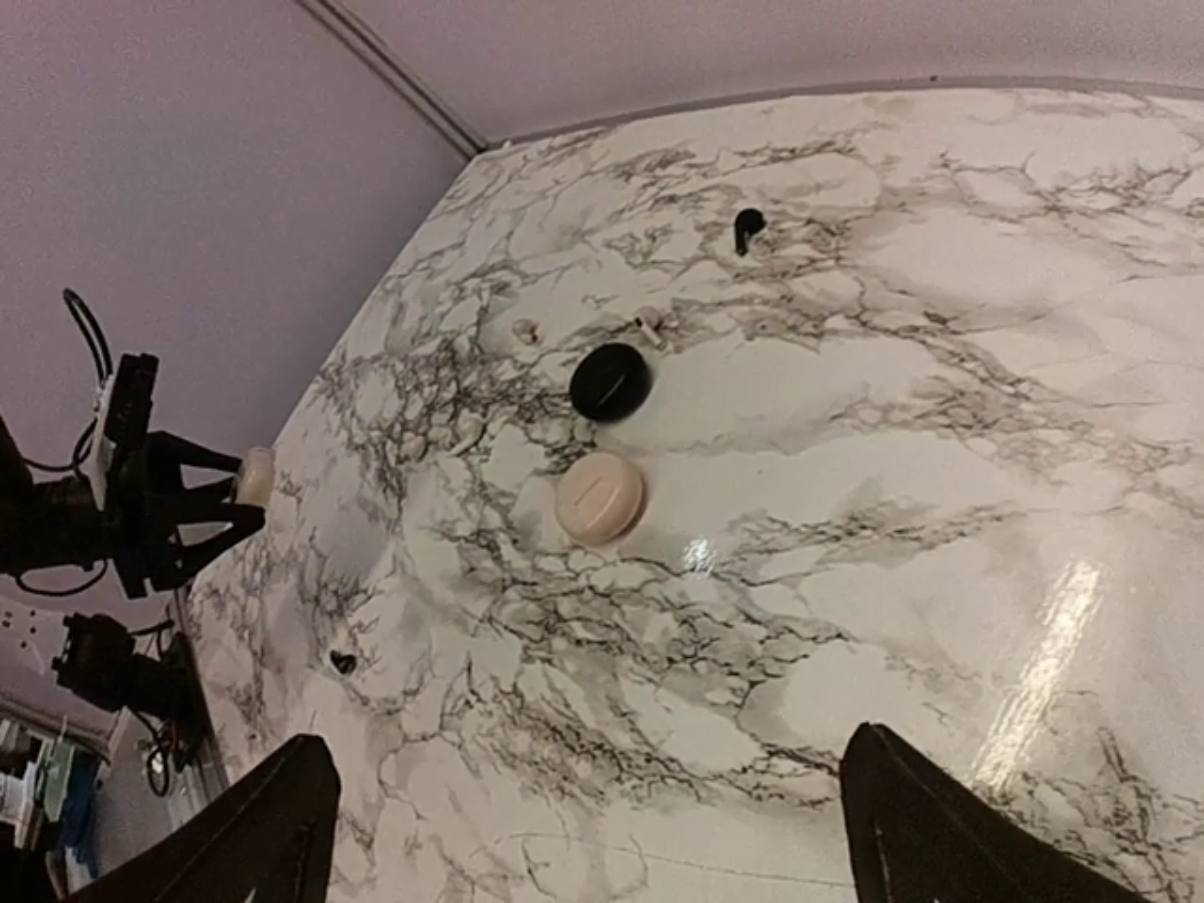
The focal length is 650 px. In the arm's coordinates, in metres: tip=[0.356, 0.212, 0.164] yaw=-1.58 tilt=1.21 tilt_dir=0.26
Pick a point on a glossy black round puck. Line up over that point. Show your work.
Glossy black round puck: pixel (612, 380)
Spot straight below the gripper: (839, 813)
Gap right in the picture ≈ -0.075 m
Gap up in the picture ≈ 0.235 m
Picture right, in the arm's axes = (cos(yaw), sin(yaw)) = (cos(-1.58), sin(-1.58)) = (-0.009, -1.000)
Picture up, in the arm's axes = (-sin(yaw), cos(yaw)) = (1.000, -0.009)
Move = gap right · picture right + gap up · picture up = -0.075 · (-0.009, -1.000) + 0.235 · (1.000, -0.009) = (0.236, 0.073) m
Goal = tip + move = (0.356, 0.212) + (0.236, 0.073) = (0.592, 0.285) m
Distance to move = √(0.236² + 0.073²) = 0.247 m
Already lined up (within 0.02 m)? 0.247 ≥ 0.02, so no
